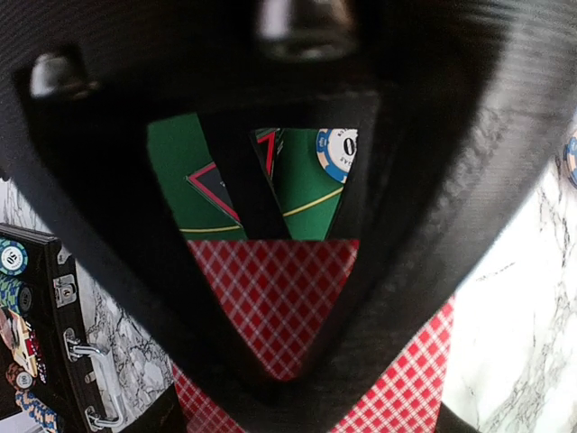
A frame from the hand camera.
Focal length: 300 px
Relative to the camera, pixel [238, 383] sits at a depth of 4.0 centimetres.
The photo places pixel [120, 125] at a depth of 3.3 centimetres.
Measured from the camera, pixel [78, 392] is 22.2 centimetres away.
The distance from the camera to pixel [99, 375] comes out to 24.6 centimetres.
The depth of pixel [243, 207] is 8.9 centimetres.
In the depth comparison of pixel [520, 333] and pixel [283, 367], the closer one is pixel [283, 367].
